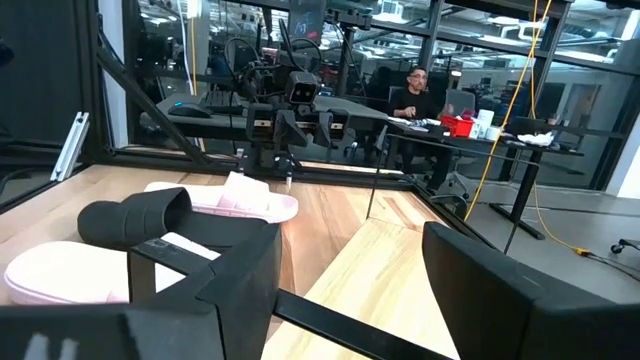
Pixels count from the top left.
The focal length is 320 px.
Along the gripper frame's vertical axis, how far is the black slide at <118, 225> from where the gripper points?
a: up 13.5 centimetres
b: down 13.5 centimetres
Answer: b
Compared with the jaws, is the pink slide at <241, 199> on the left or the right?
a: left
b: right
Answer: a
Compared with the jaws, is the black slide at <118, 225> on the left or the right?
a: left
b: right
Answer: a
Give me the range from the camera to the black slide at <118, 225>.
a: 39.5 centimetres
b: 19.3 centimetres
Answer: a
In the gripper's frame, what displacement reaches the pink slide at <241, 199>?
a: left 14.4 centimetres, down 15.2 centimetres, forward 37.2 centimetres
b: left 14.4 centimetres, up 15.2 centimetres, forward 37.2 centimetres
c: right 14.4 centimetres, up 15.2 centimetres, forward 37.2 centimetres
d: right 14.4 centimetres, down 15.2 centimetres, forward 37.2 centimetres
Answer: a
